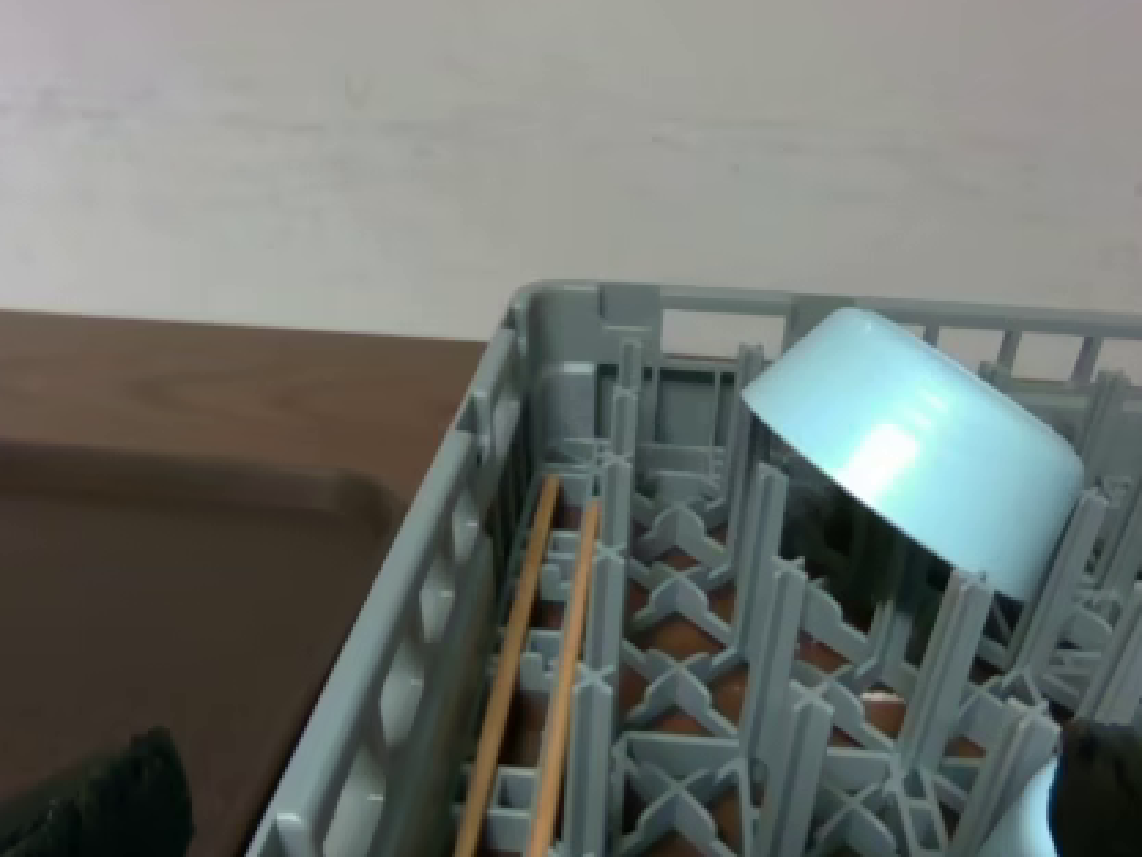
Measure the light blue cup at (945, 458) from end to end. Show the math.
Real size ≈ 10.1 cm
Edge pixels: (792, 349), (1057, 538)
Size in the image = √((1057 − 792)² + (538 − 349)²) = 325 px
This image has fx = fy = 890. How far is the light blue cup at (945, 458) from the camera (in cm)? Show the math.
Depth = focal length × real size / size in the image = 890 × 10.1 / 325 = 27.7 cm
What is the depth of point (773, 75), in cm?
53.0
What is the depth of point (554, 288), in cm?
43.4
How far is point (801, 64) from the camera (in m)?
0.526
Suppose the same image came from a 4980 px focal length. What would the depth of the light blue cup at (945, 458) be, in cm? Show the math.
Depth = focal length × real size / size in the image = 4980 × 10.1 / 325 = 154.8 cm
